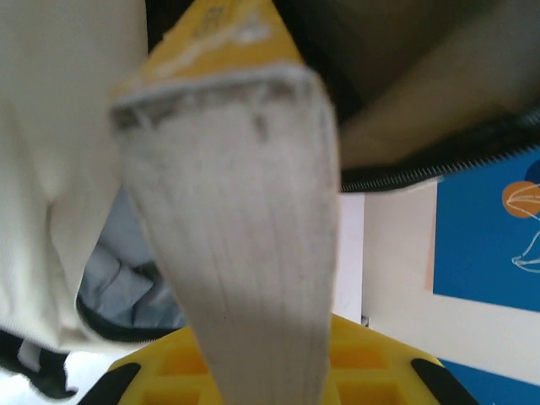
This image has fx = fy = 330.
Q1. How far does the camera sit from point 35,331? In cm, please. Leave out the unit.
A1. 16.6

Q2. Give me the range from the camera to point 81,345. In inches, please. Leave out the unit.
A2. 7.3

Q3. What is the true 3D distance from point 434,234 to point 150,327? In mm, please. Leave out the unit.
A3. 574

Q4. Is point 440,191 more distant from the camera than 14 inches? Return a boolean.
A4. True

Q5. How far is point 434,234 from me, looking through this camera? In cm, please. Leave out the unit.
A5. 63.7

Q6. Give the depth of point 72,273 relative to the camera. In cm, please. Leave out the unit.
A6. 18.1

